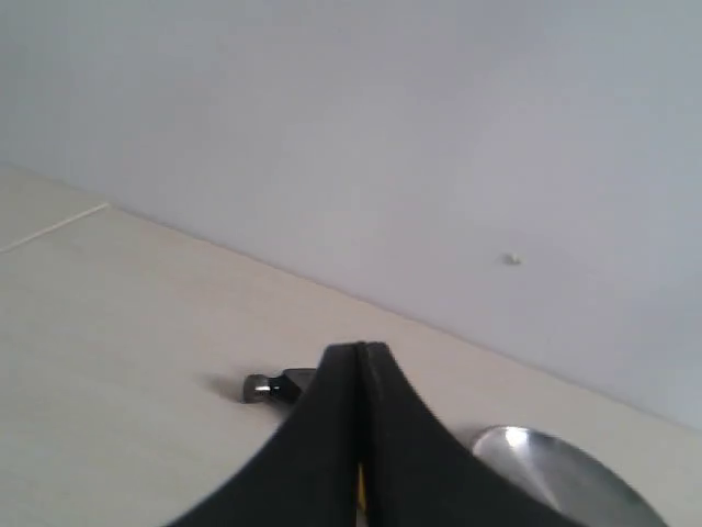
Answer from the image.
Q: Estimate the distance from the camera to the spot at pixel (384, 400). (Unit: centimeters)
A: The spot at pixel (384, 400) sits about 9.0 centimeters away.
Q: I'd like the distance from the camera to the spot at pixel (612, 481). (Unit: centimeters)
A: Around 51.8 centimeters.
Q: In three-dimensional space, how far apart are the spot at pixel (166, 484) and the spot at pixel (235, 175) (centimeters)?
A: About 42.2 centimeters apart.
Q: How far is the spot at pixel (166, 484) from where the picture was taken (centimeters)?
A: It's roughly 35.8 centimeters from the lens.
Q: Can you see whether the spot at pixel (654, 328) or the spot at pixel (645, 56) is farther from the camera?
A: The spot at pixel (654, 328) is farther.
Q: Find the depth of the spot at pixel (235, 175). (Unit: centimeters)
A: Its depth is about 70.1 centimeters.
